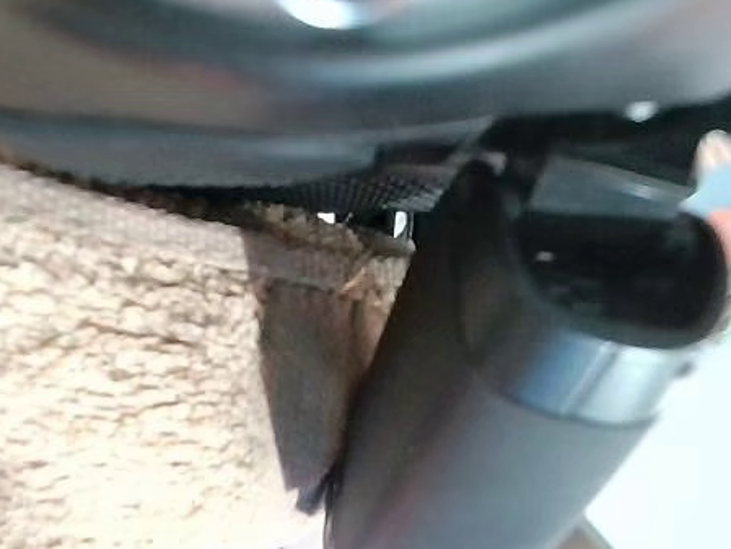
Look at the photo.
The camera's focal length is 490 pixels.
Q: Please report the distance between the lens and the spot at [310, 483]. (in mm) Just the number.
A: 81
Q: What depth would a depth sensor at the camera report for the spot at [409, 196], in mm? Just the number.
A: 78
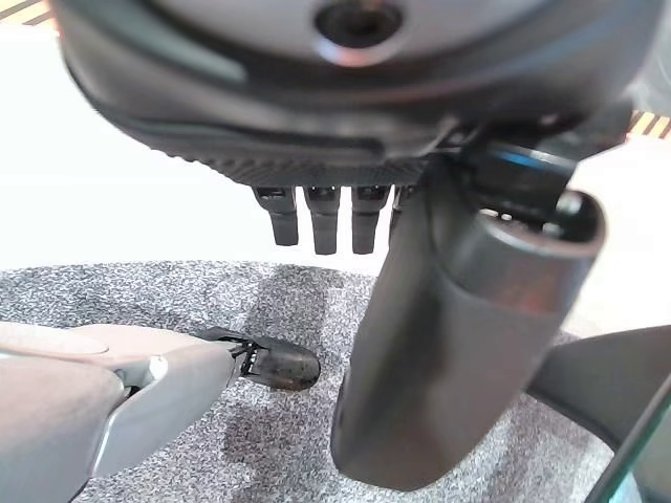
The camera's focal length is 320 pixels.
Q: Please report the distance between the lens and the spot at [73, 275]. (in mm) Just the number.
A: 450
Q: What depth would a depth sensor at the camera report for the spot at [186, 399], in mm? Just the number.
A: 221
